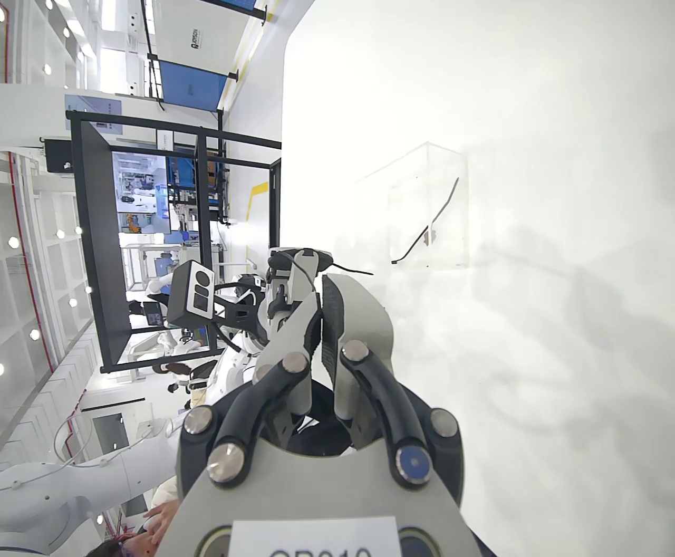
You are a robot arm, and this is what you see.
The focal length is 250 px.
distance from camera to the point at <322, 122>, in mm? Answer in a sentence.
Answer: The distance between the lens and the point at <322, 122> is 402 millimetres.
Which one is deeper in the image, the point at <170, 64> or the point at <436, 179>? Answer in a sentence.
Answer: Seen from the camera, of the point at <436, 179> and the point at <170, 64> the further one is the point at <170, 64>.
Are the camera and the point at <336, 215> less than 200 millimetres apart?
Answer: No
Out of the point at <62, 70> and the point at <405, 226>, which is closer in? Answer in a sentence.
Answer: Of the point at <62, 70> and the point at <405, 226>, the camera is closer to the point at <405, 226>.
Taking depth into account, what's the distance between the point at <405, 226> and the point at <170, 64>, in mm? Answer in a sentence.
Answer: As the crow flies, the point at <405, 226> to the point at <170, 64> is 4249 millimetres.
depth from camera for the point at <187, 50>
[mm] Answer in a sentence.
Answer: In this image, the depth of the point at <187, 50> is roughly 2863 millimetres.
How far do you reckon the point at <62, 70> is from the point at <322, 122>, in mm? Answer in a sentence.
Answer: A straight line from the point at <62, 70> to the point at <322, 122> would be 5145 millimetres long.
